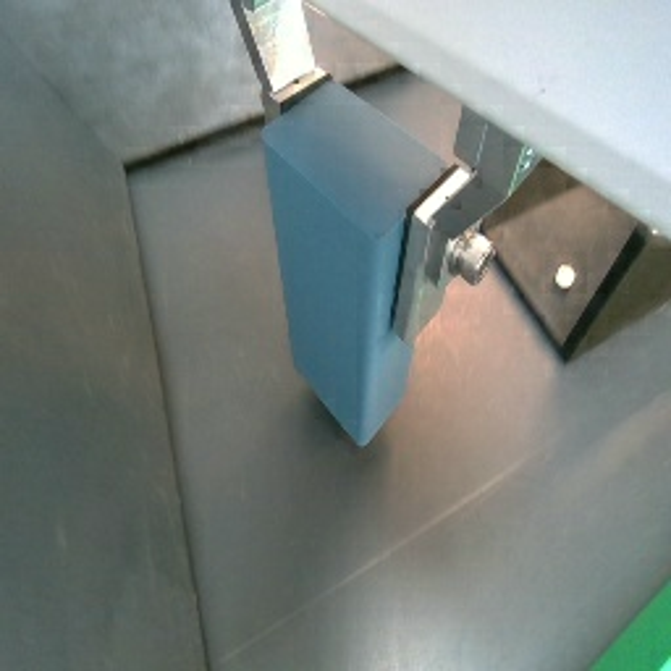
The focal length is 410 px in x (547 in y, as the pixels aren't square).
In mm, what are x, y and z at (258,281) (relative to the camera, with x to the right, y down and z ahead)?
(-43, -26, 256)

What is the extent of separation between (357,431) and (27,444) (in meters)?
0.128

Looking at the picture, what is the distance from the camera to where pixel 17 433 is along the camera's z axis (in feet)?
0.497

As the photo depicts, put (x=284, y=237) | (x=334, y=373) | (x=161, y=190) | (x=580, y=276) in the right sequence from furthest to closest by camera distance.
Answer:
(x=161, y=190) > (x=580, y=276) > (x=334, y=373) > (x=284, y=237)

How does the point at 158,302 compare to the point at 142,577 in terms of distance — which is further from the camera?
the point at 158,302

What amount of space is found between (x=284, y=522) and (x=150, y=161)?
22.7cm

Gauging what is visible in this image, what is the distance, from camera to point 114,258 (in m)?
0.237

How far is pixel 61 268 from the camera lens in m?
0.205

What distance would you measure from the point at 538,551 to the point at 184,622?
15.6 cm

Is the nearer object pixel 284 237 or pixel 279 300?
pixel 284 237

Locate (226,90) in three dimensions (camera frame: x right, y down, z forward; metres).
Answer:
(-0.075, -0.139, 0.305)

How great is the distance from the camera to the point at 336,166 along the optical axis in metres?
0.117

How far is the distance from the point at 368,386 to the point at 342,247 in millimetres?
50

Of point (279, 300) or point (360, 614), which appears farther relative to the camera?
point (279, 300)

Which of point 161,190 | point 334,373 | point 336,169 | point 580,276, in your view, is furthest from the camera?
point 161,190

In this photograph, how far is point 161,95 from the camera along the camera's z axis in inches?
11.57

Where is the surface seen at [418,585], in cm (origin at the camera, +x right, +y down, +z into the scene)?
(4.0, 8.2, 18.1)

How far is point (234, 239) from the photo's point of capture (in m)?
0.271

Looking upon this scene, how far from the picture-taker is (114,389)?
7.59 inches

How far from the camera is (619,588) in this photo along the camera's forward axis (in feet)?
0.588

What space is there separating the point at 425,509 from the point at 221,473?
0.101 m

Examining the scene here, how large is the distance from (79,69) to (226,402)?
8.24 inches

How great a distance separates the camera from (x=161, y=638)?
0.506 feet
